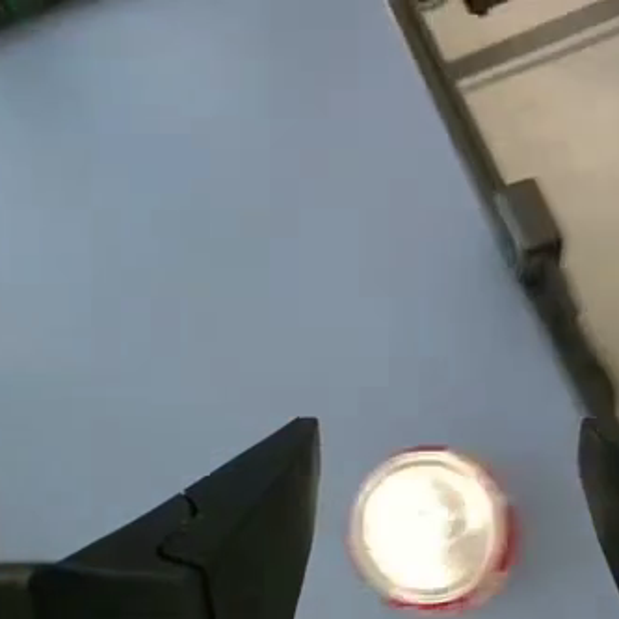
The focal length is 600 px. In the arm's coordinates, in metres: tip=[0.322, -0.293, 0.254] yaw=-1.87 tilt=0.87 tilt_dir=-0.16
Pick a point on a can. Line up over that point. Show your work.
Can: at (432, 538)
Going straight down, the gripper lands at: (482, 556)
Offset right in the image ≈ -0.018 m
Offset up in the image ≈ 0.007 m
Image right, in the arm's axes = (cos(yaw), sin(yaw)) = (cos(-1.87), sin(-1.87)) = (-0.295, -0.956)
Image up, in the arm's axes = (-sin(yaw), cos(yaw)) = (0.956, -0.295)
Move = offset right × image right + offset up × image up = -0.018 × (-0.295, -0.956) + 0.007 × (0.956, -0.295) = (0.012, 0.015) m
Goal = tip + move = (0.322, -0.293) + (0.012, 0.015) = (0.334, -0.278) m
Distance to move = √(0.012² + 0.015²) = 0.019 m
Already lined up (within 0.02 m)? 0.019 < 0.02, so yes
